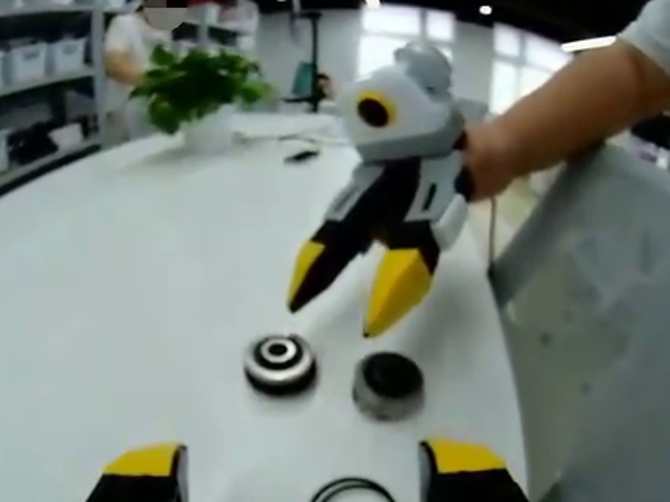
Prompt: What width must the gripper clear to close on the small metal wheel at pixel (x=281, y=365)? Give it in centimetres. No need to be exact. Don't use digits.
Response: Four centimetres

Prompt: Determine whether the small metal wheel at pixel (x=281, y=365) or the green leafy plant is closer to the camera.
Response: The small metal wheel

